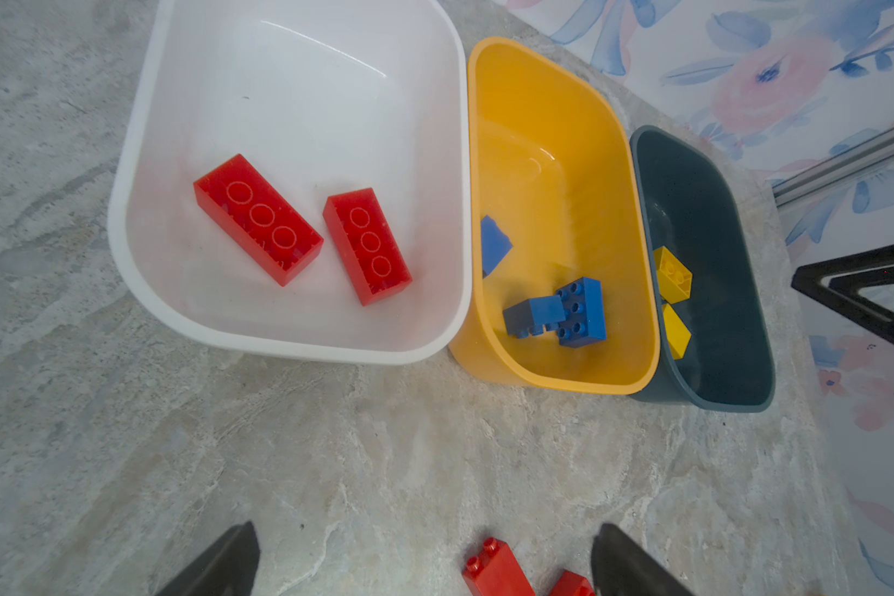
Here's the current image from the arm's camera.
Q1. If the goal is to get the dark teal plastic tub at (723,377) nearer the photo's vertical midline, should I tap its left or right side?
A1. Right

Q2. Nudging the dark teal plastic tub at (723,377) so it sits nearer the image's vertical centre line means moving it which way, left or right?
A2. Left

